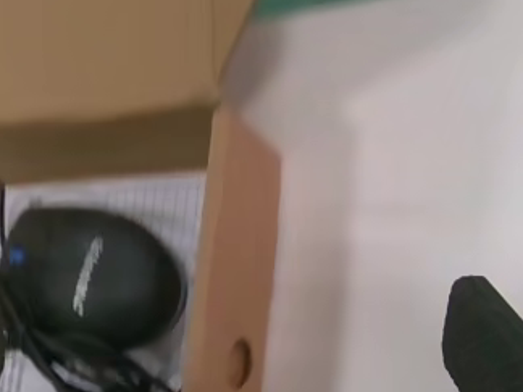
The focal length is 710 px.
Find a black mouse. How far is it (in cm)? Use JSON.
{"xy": [92, 276], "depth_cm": 27.3}
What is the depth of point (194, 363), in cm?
22.5
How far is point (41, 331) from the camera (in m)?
0.285
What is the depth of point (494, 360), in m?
0.124
